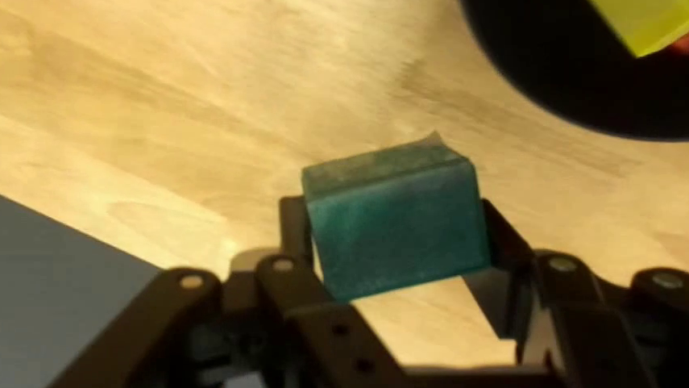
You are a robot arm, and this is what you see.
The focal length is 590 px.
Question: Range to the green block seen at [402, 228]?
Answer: The depth is 0.145m.

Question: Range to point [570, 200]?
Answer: The depth is 0.347m.

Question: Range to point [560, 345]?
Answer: The depth is 0.097m.

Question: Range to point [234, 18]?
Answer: The depth is 0.320m.

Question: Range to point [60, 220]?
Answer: The depth is 0.422m.

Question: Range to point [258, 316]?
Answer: The depth is 0.116m.

